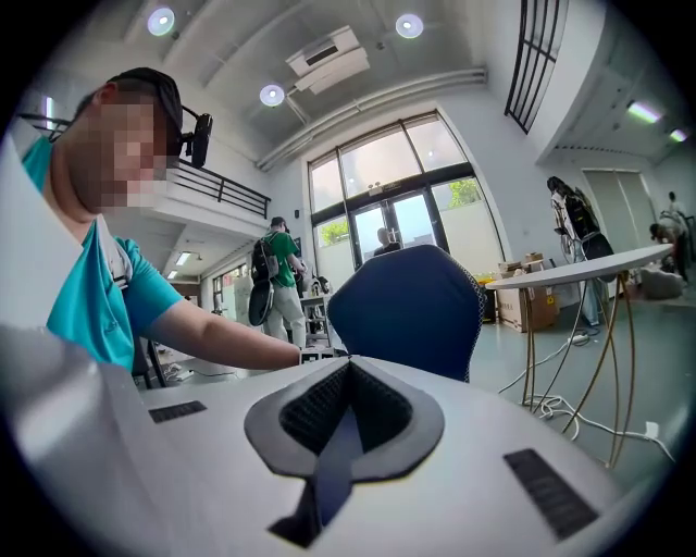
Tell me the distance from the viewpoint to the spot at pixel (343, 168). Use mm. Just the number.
3545
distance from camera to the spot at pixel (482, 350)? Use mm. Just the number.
1223
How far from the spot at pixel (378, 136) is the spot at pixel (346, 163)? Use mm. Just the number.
1046
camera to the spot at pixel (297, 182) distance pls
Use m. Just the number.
3.703
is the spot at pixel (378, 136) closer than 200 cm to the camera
no
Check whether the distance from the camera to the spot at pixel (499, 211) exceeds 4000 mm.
no
